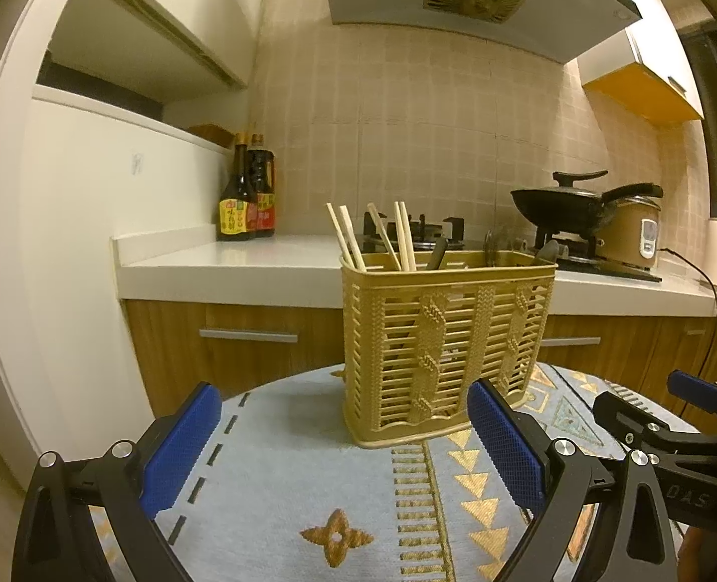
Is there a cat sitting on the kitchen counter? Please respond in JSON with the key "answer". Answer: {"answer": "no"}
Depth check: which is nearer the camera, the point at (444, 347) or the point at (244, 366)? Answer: the point at (444, 347)
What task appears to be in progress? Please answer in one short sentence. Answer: A gripper appears to be handling chopsticks or utensils at a holder on the table.
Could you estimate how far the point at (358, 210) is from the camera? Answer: 92.7 cm
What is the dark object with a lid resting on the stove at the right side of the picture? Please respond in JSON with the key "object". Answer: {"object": "wok"}
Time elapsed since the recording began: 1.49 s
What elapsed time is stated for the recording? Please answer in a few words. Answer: 1.49 seconds
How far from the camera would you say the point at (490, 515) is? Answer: 15.4 cm
